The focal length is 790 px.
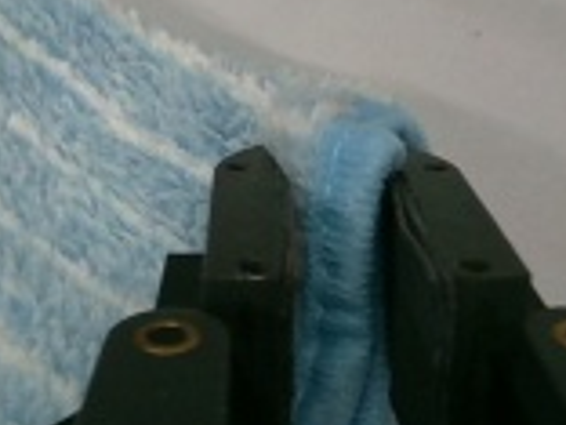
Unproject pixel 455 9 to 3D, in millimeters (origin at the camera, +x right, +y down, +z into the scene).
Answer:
(32, -38, 147)

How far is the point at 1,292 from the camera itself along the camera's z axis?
113 mm

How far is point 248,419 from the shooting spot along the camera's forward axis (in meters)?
0.073

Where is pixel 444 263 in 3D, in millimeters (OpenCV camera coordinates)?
(15, 5, 72)

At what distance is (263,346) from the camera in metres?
0.072

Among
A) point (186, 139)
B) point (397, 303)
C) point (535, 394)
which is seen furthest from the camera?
point (186, 139)

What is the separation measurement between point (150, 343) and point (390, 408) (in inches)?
1.38

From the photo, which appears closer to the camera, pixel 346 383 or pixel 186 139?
pixel 346 383

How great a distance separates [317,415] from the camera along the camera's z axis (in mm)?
88

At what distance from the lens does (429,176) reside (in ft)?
0.293

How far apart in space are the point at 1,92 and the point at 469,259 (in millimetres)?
94

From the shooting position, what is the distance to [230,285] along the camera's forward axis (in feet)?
0.233

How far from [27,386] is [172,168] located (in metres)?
0.035

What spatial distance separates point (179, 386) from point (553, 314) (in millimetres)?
33

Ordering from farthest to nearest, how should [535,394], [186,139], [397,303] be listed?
[186,139] > [397,303] > [535,394]

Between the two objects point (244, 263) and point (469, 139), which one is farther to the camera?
point (469, 139)

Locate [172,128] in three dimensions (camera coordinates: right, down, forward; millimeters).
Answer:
(-17, -13, 119)

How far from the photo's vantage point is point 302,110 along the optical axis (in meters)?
0.105

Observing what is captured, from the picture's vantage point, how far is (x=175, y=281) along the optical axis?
0.266ft

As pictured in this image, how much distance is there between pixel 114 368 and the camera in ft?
0.208

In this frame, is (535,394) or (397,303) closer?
(535,394)

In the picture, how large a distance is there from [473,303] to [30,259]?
6.9 cm

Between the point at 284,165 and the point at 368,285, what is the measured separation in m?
0.019
